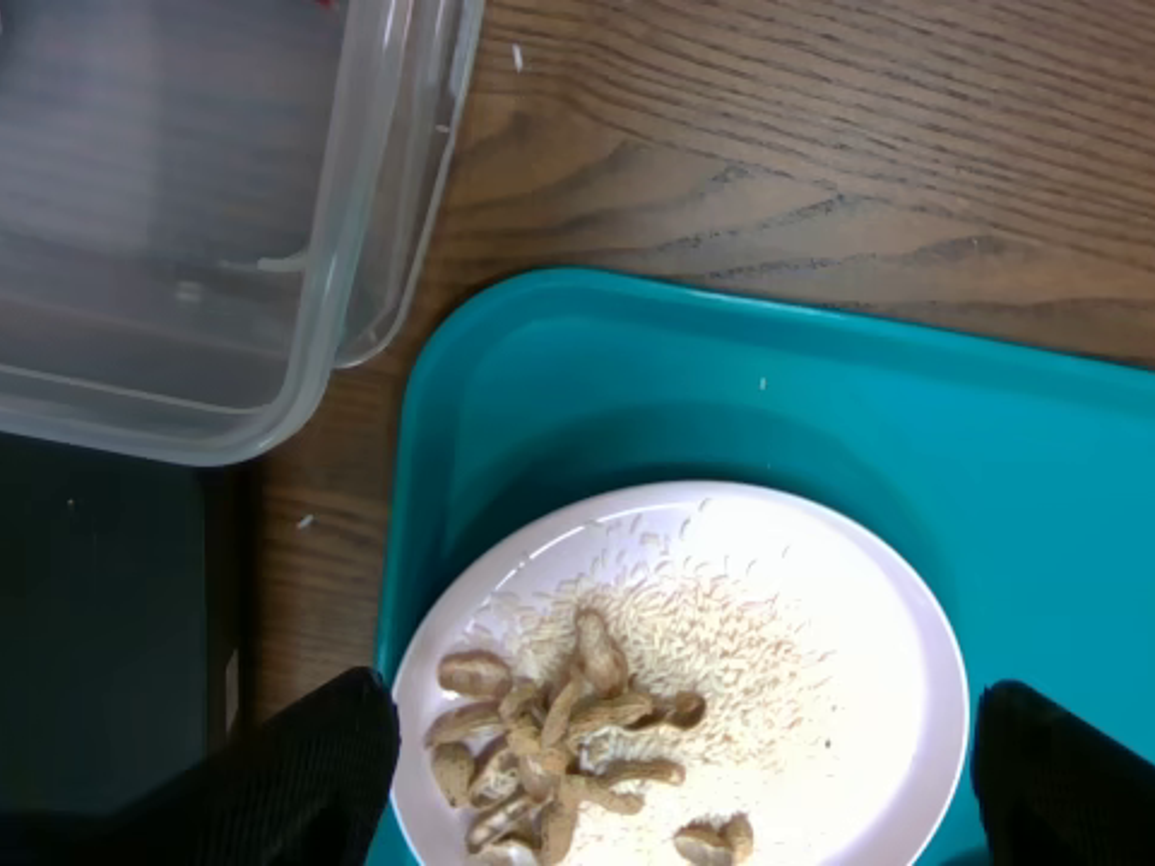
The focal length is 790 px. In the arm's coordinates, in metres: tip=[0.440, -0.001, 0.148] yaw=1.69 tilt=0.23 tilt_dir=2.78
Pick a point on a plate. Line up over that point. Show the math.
Plate: at (655, 537)
Where the gripper would land: (633, 423)
Offset right in the image ≈ 0.006 m
Offset up in the image ≈ -0.035 m
Image right, in the arm's axes = (cos(yaw), sin(yaw)) = (cos(1.69), sin(1.69)) = (-0.119, 0.993)
Image up, in the arm's axes = (-sin(yaw), cos(yaw)) = (-0.993, -0.119)
Move = offset right * image right + offset up * image up = 0.006 * (-0.119, 0.993) + (-0.035) * (-0.993, -0.119) = (0.034, 0.010) m
Target = tip + move = (0.440, -0.001) + (0.034, 0.010) = (0.474, 0.009) m
Length of the move = sqrt(0.034^2 + 0.010^2) = 0.035 m
Lined up already (within 0.02 m)? 0.035 >= 0.02, so no
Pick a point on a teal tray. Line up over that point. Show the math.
Teal tray: at (1136, 518)
Where the gripper would land: (633, 423)
Offset right in the image ≈ 0.171 m
Offset up in the image ≈ -0.037 m
Image right, in the arm's axes = (cos(yaw), sin(yaw)) = (cos(1.69), sin(1.69)) = (-0.119, 0.993)
Image up, in the arm's axes = (-sin(yaw), cos(yaw)) = (-0.993, -0.119)
Move = offset right * image right + offset up * image up = 0.171 * (-0.119, 0.993) + (-0.037) * (-0.993, -0.119) = (0.016, 0.174) m
Target = tip + move = (0.440, -0.001) + (0.016, 0.174) = (0.456, 0.173) m
Length of the move = sqrt(0.016^2 + 0.174^2) = 0.175 m
Lined up already (within 0.02 m)? 0.175 >= 0.02, so no
